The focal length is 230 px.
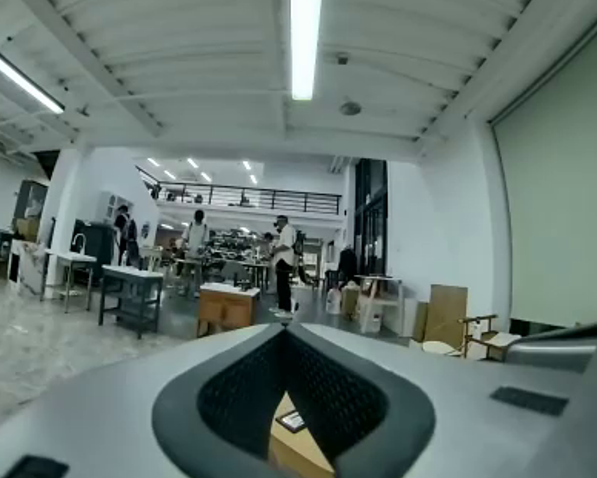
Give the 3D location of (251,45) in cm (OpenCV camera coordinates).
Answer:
(-38.6, -165.3, 156.5)

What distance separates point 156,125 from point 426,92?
11.538ft

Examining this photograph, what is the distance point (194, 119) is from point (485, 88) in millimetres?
3370

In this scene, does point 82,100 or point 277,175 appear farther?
point 277,175

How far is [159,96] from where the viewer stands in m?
2.018

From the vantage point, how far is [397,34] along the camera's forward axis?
136.0 cm

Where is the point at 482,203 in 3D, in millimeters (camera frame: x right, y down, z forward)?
(1728, -288, 1872)

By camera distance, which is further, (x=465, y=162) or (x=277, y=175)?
(x=277, y=175)

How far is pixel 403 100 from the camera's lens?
2.165 m

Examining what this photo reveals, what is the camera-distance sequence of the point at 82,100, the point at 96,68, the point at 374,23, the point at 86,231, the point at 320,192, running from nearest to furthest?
the point at 374,23 < the point at 96,68 < the point at 82,100 < the point at 86,231 < the point at 320,192

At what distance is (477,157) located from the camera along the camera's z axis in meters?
1.894

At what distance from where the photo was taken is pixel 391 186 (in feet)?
13.368

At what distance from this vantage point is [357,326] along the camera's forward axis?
329.3 cm

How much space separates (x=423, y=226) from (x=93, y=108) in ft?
16.132

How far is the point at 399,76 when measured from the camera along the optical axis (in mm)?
1818

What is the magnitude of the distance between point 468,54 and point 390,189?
283.8cm

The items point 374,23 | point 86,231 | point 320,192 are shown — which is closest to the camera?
point 374,23

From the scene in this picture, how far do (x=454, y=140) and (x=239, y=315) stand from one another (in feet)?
10.038

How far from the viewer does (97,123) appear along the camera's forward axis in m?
2.656

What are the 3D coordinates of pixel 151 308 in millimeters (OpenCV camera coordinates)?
(-1953, 979, 2780)

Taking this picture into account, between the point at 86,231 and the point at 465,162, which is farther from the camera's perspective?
the point at 86,231

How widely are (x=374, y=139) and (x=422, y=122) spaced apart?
2.216ft

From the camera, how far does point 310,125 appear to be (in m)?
2.843
